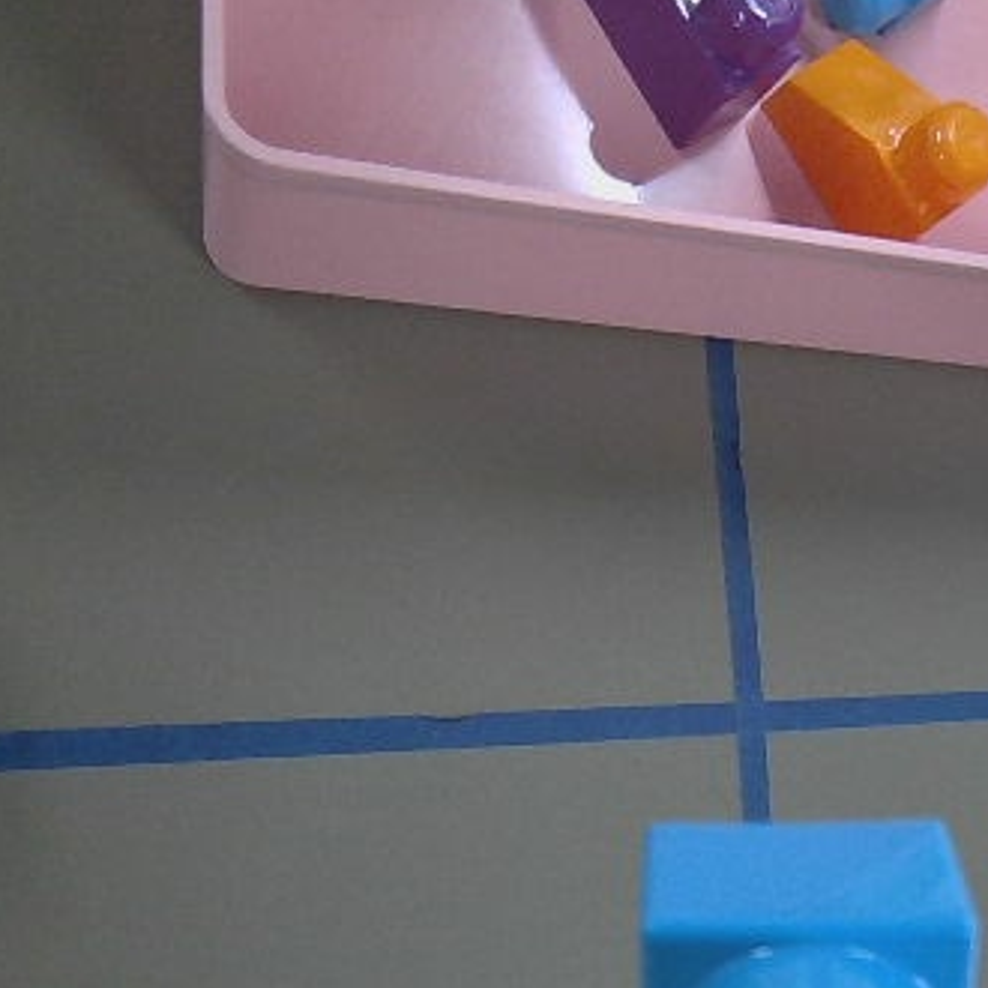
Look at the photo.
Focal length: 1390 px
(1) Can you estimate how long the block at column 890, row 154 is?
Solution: 2.5 inches
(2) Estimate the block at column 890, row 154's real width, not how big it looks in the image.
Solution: 1.8 inches
